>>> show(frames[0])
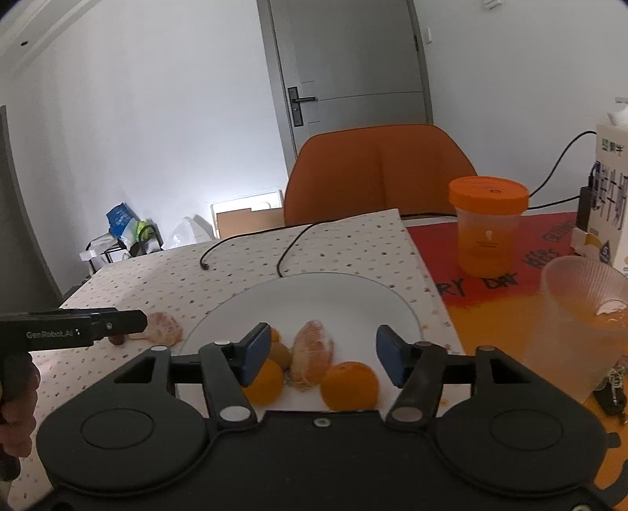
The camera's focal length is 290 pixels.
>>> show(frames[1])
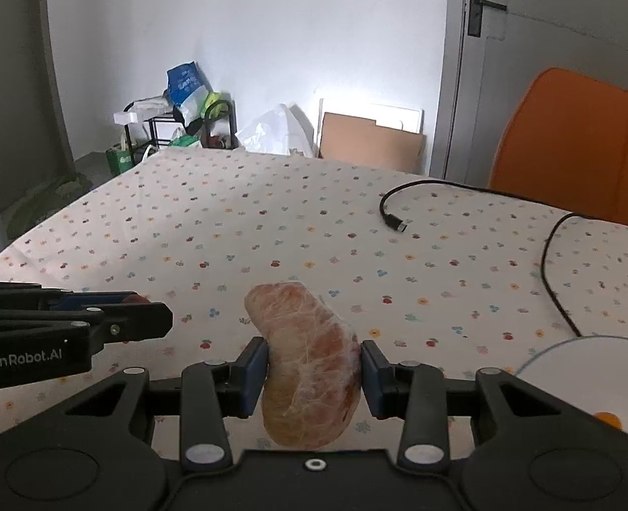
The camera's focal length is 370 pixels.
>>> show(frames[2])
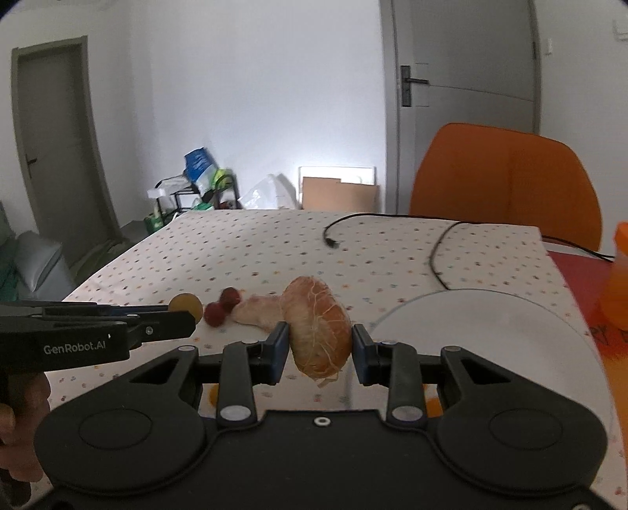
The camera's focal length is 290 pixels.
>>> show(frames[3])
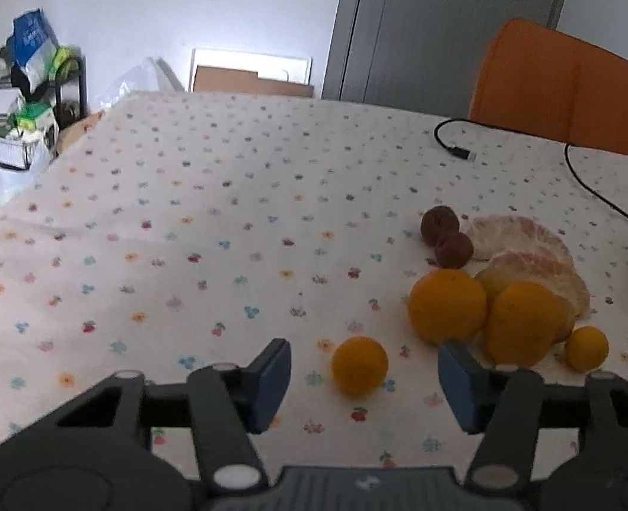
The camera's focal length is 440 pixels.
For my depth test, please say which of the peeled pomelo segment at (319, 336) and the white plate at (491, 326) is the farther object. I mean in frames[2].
The white plate is further away.
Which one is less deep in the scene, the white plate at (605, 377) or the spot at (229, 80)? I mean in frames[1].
The white plate at (605, 377) is closest.
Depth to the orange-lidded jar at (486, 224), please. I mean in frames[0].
Roughly 28.8 cm.
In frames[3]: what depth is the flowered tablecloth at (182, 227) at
Maybe 26.2 cm.
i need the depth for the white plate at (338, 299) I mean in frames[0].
29.6 cm.
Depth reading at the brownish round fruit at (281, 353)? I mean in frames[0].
It's roughly 23.6 cm from the lens.
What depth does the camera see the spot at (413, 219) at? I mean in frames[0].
Depth: 50.9 cm.
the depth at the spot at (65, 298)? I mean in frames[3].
I'd say 20.1 cm.
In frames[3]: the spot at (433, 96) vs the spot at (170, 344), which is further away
The spot at (433, 96), by depth.
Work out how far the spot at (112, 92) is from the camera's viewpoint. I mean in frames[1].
It's about 201.1 cm away.
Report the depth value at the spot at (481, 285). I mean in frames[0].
Somewhere near 31.2 cm.
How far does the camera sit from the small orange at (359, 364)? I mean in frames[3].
The depth is 17.7 cm.
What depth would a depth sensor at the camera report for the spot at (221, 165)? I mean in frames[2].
Estimated at 188.2 cm.
